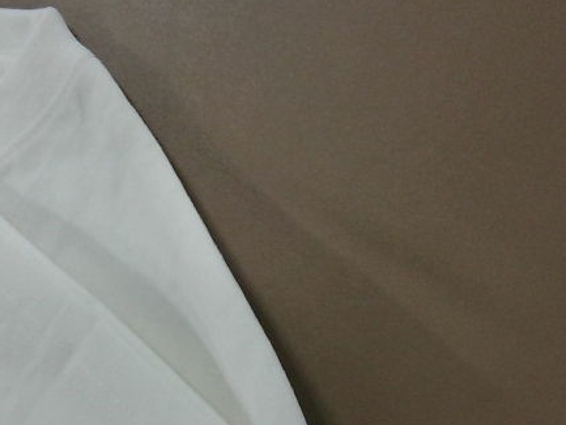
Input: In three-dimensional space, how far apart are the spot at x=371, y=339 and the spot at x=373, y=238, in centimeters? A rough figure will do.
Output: 3
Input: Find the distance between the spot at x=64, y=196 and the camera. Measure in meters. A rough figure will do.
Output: 0.21
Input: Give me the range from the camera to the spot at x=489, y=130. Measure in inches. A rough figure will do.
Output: 8
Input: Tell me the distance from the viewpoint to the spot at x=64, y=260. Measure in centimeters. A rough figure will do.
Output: 21
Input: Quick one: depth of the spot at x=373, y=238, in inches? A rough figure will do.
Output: 8
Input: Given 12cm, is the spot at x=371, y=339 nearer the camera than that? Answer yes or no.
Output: No.
